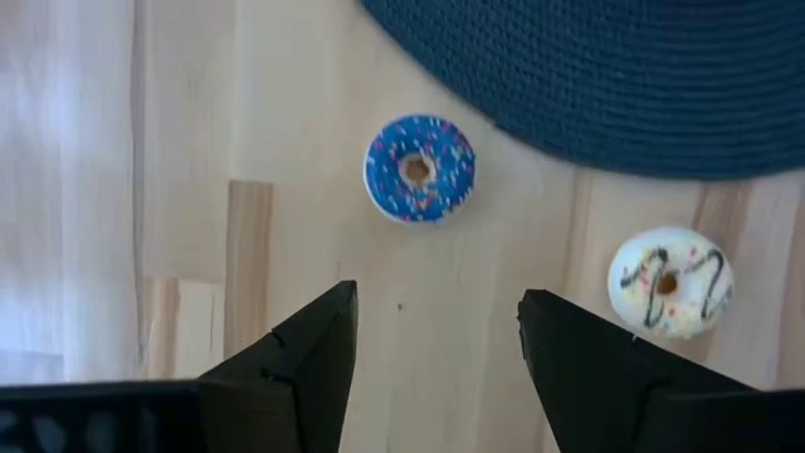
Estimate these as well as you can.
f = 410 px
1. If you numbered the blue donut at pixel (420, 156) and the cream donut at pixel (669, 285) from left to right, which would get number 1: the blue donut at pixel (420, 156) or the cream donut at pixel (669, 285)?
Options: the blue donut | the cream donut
the blue donut
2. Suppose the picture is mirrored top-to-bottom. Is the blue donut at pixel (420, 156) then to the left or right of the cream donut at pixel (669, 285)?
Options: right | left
left
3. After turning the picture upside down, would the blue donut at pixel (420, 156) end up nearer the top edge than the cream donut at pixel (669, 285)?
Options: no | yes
no
